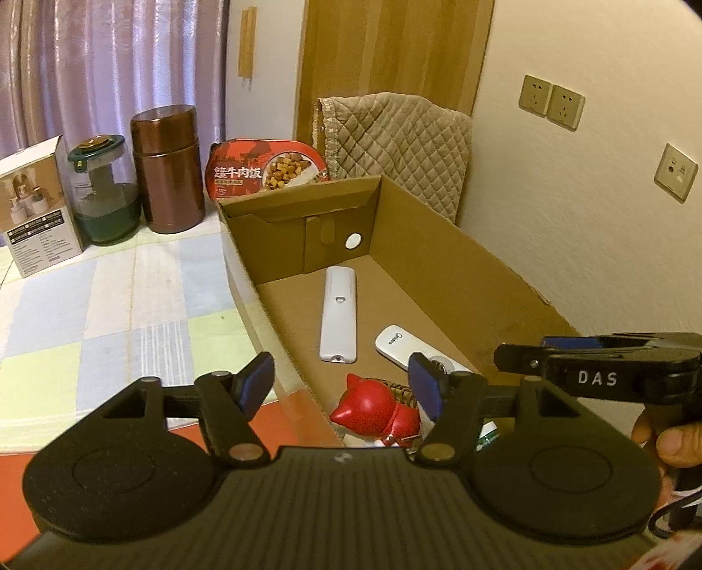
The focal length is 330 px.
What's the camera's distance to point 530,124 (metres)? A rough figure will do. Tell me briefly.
Depth: 0.63 metres.
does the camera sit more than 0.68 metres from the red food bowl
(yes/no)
no
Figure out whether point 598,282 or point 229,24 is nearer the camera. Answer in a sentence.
The closer one is point 598,282.
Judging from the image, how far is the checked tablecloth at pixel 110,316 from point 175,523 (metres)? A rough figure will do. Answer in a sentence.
It comes to 0.40 metres.
